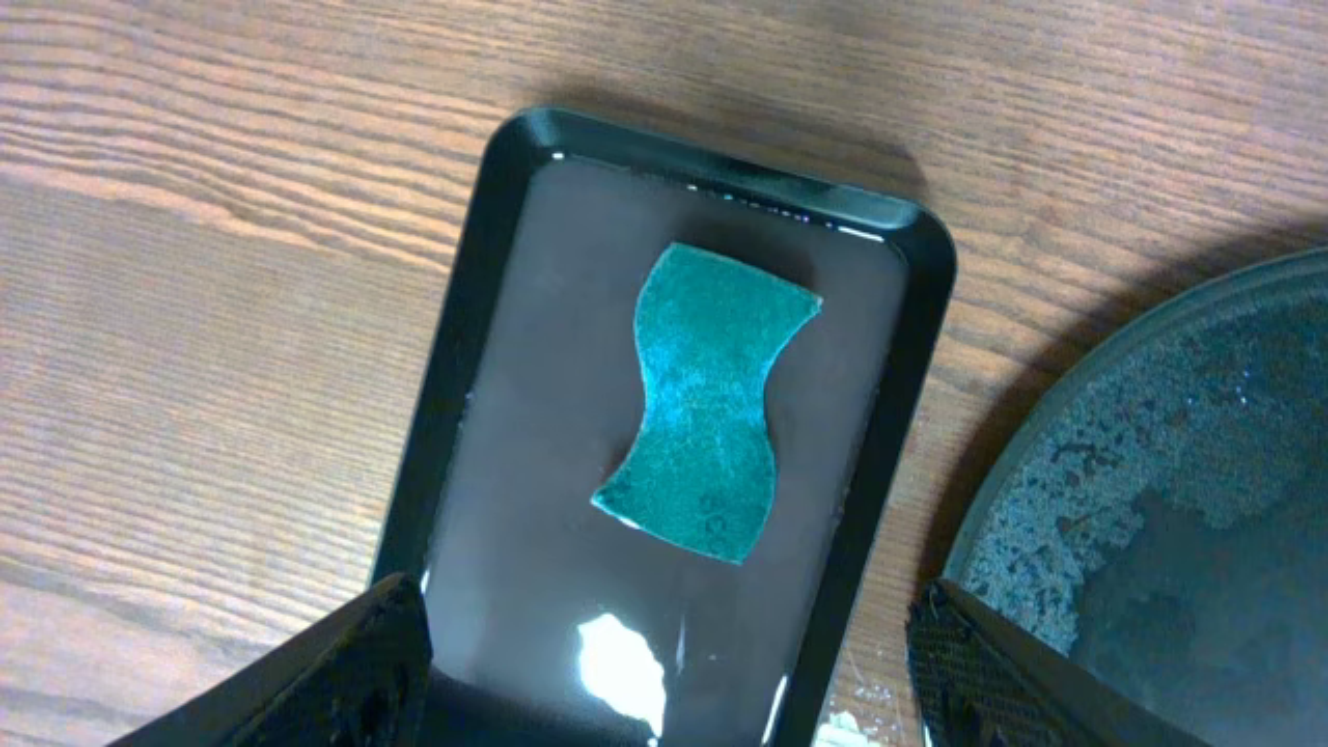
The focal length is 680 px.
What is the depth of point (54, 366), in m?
0.32
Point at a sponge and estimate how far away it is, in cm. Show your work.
Position in the image: (721, 314)
Edge pixels: (671, 541), (739, 261)
Size in pixels = √((739 - 671)² + (541 - 261)²) = 288 px
Physical size ≈ 11.4 cm
Distance = focal length × physical size / size in pixels = 680 × 11.4 / 288 = 26.9 cm
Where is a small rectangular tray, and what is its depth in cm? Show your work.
Position in the image: (596, 189)
Edge pixels: (419, 403), (876, 525)
Size in pixels = √((876 - 419)² + (525 - 403)²) = 473 px
Physical size ≈ 19.1 cm
Distance = focal length × physical size / size in pixels = 680 × 19.1 / 473 = 27.5 cm
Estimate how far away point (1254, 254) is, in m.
0.28
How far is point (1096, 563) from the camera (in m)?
0.28
